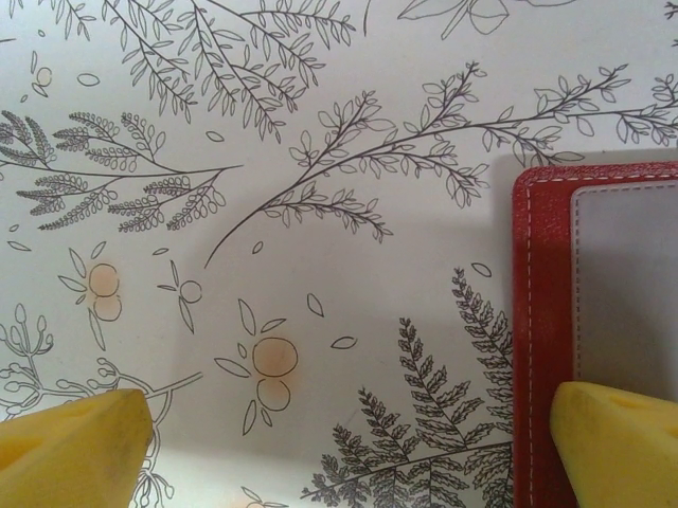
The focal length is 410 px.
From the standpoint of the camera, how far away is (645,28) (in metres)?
0.093

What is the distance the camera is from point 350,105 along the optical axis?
0.352 ft

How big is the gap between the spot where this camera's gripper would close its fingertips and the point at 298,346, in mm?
23

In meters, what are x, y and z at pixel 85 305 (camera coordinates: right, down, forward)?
(-0.078, 0.015, 0.124)

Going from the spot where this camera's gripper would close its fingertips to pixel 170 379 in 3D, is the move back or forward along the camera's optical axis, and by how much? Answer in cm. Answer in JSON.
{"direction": "forward", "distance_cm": 2.4}

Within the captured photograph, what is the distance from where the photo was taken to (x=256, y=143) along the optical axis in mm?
113

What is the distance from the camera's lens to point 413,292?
103mm

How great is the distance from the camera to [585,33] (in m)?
0.096

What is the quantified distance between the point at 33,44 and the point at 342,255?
12.1 cm

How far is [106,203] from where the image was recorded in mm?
123

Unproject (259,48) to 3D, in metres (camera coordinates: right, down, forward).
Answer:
(-0.023, -0.057, 0.113)

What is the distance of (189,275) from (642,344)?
11.3 cm

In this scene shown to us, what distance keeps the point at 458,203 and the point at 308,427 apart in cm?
6.9

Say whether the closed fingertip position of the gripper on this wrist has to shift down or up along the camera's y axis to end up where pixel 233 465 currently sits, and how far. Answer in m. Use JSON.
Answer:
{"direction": "down", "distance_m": 0.024}

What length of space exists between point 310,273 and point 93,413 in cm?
5.6

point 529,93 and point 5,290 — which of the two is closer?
point 529,93

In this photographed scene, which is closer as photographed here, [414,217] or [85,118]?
[414,217]

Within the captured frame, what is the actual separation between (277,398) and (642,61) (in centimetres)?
12.0

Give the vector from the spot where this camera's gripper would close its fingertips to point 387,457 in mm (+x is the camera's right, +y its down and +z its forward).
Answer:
(10, 17, 10)

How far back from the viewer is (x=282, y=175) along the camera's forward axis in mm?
111

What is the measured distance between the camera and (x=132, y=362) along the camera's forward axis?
4.74 inches

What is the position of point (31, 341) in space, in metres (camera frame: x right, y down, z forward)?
(-0.098, 0.027, 0.128)

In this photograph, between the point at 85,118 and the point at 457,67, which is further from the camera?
the point at 85,118

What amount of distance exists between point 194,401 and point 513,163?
10.6 centimetres

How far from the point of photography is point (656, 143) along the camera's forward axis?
0.302 ft
